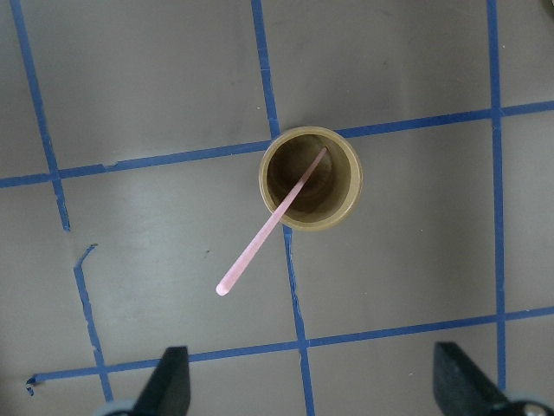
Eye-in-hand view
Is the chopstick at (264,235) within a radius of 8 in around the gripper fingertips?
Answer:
Yep.
